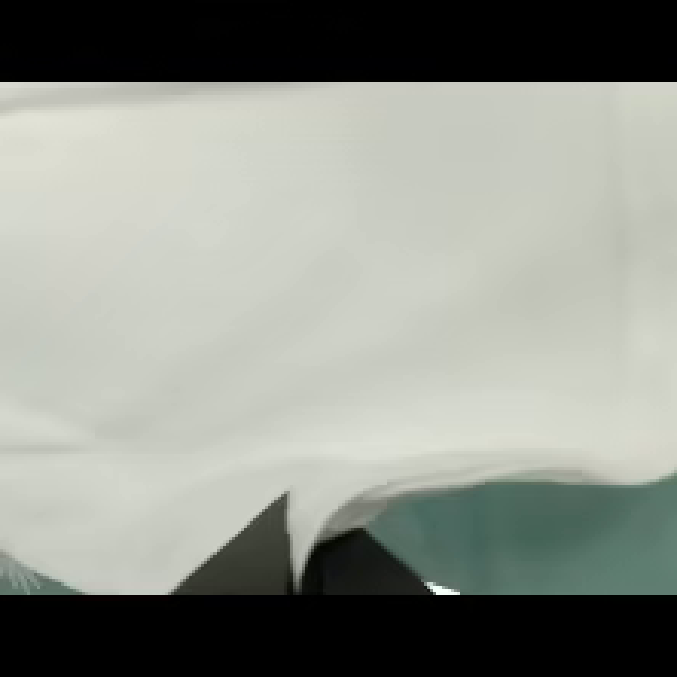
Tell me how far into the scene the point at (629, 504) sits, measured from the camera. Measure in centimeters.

The camera is 23.3 centimetres from the point at (629, 504).

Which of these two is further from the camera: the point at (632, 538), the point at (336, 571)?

The point at (632, 538) is the farther one.

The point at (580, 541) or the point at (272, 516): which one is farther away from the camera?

The point at (580, 541) sits farther back.

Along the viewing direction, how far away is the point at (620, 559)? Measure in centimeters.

23.4 centimetres, roughly.

